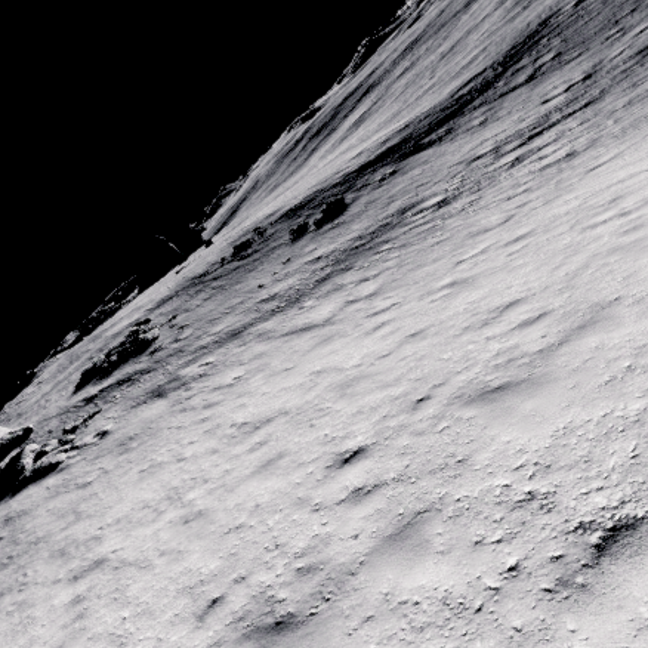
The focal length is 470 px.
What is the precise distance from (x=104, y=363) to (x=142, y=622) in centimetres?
2315

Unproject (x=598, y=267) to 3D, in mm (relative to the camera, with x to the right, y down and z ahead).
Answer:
(4835, -966, 8374)

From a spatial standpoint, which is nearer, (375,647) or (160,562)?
(375,647)

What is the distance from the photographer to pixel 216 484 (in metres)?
9.26

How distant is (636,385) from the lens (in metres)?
5.10

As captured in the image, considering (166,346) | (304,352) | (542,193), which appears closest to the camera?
(304,352)

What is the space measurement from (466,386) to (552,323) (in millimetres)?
1760

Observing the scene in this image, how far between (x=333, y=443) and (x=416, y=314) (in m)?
4.91

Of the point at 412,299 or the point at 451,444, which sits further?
the point at 412,299

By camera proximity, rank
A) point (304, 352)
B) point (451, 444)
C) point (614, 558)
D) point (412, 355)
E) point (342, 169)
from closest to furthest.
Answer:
1. point (614, 558)
2. point (451, 444)
3. point (412, 355)
4. point (304, 352)
5. point (342, 169)

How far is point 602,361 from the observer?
19.2ft

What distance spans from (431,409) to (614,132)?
13923 millimetres

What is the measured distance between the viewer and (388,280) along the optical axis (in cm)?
1648

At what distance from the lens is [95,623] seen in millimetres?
7078

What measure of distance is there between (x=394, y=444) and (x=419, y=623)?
10.1ft

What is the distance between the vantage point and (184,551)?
7565 mm

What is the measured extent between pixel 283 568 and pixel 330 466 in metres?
1.92

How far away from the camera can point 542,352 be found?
6.91 m

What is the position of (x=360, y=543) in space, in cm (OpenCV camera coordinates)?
(43, 262, 538)

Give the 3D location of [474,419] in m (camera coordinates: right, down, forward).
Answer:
(2.06, 1.33, 6.36)

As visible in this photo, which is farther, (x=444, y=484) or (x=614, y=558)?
(x=444, y=484)

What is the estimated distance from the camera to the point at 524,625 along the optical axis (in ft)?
11.1

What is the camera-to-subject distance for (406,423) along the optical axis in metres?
7.26
